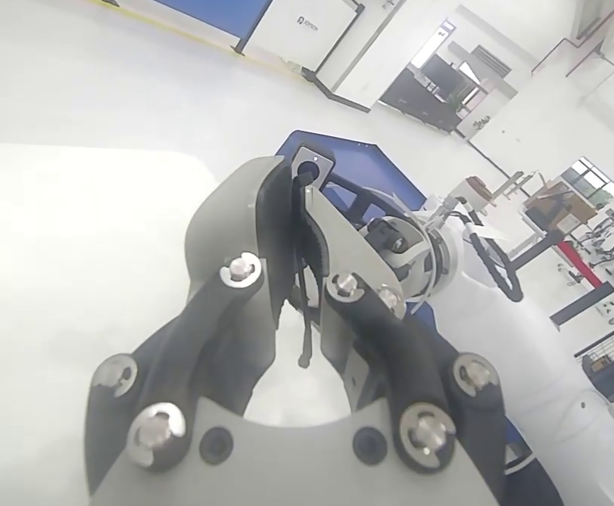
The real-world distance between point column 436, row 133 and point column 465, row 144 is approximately 2.3ft.
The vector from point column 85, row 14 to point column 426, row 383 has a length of 10.2ft.
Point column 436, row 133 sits 19.8ft from the camera.
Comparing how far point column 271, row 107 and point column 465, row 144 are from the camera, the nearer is point column 271, row 107.
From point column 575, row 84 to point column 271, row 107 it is 18.0ft.
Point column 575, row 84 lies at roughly 18.1ft from the camera.
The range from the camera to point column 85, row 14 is 7.2ft.
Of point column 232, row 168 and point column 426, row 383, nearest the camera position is point column 426, row 383.
